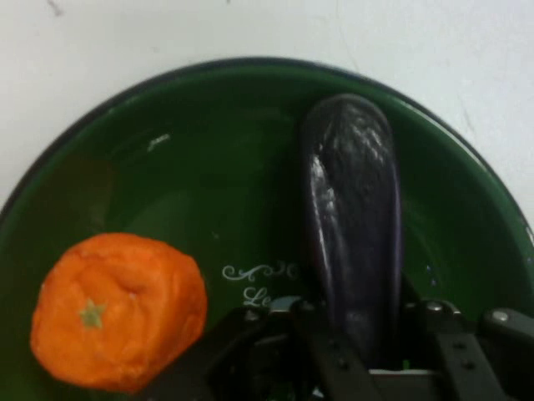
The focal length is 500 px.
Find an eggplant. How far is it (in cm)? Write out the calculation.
Position in the image: (350, 216)
Opposite edges: (308, 234), (401, 226)
Size in pixels = √((401 - 308)² + (234 - 226)²) = 93 px
Actual size ≈ 3.0 cm
Distance = focal length × actual size / size in pixels = 500 × 3.0 / 93 = 16.1 cm
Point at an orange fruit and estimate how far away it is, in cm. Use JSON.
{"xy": [121, 314], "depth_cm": 17.7}
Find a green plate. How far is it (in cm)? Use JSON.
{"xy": [209, 149], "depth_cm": 23.1}
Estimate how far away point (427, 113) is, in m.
0.219
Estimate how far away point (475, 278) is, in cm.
22.2
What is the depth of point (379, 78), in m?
0.242
